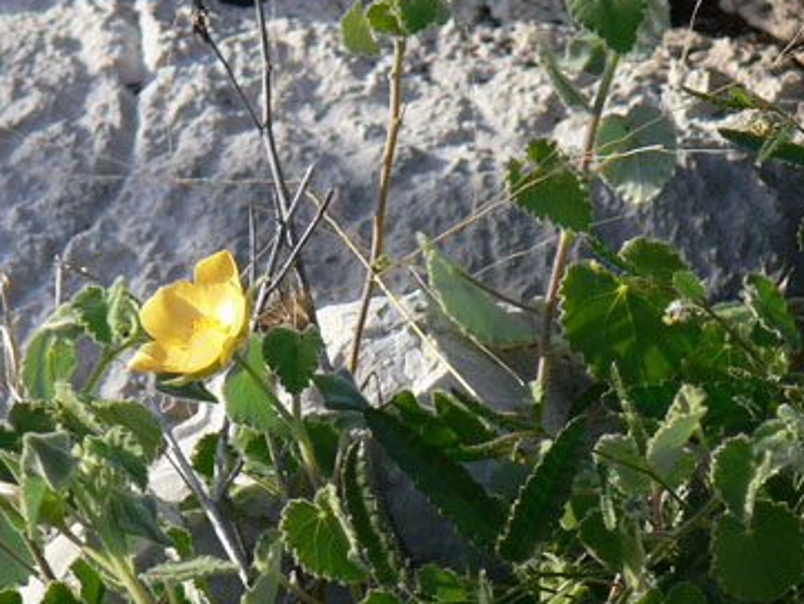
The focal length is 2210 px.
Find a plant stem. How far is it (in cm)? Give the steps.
Position in the image: (566, 235)
Endpoints: (540, 404), (611, 52)
Apparent size = √((611 − 540)² + (404 − 52)²) = 359 px
Real size ≈ 9.3 cm
Depth = focal length × real size / apparent size = 2210 × 9.3 / 359 = 57.3 cm
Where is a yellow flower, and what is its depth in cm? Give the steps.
Position in the image: (194, 322)
Endpoints: (154, 373), (234, 264)
Apparent size = √((234 − 154)² + (373 − 264)²) = 135 px
Real size ≈ 3.0 cm
Depth = focal length × real size / apparent size = 2210 × 3.0 / 135 = 49.1 cm
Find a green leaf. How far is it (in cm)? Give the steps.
Position in the image: (544, 495)
Endpoints: (508, 560), (582, 417)
Apparent size = √((582 − 508)² + (560 − 417)²) = 161 px
Real size ≈ 3.6 cm
Depth = focal length × real size / apparent size = 2210 × 3.6 / 161 = 49.4 cm
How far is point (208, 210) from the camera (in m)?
0.70
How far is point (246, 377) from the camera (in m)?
0.52
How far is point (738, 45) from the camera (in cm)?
76.2
